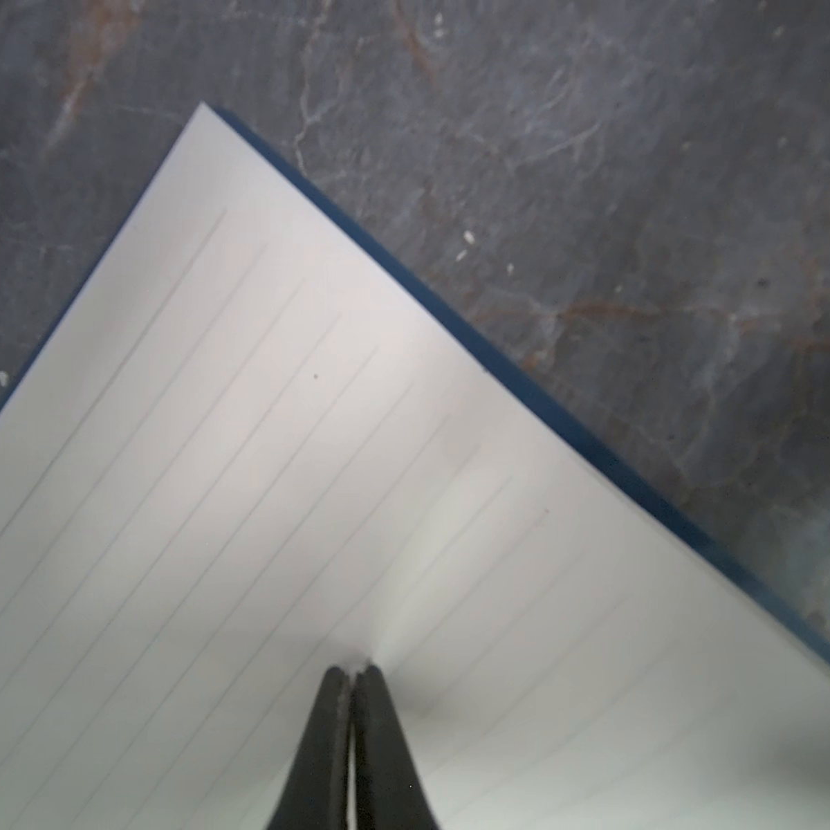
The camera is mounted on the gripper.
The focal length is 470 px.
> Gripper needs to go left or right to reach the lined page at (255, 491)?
Left.
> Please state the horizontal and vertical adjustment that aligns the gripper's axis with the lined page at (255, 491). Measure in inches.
Left: 0.8 inches, up: 1.3 inches.
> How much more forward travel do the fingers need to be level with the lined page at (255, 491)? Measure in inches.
Approx. 0.6 inches.
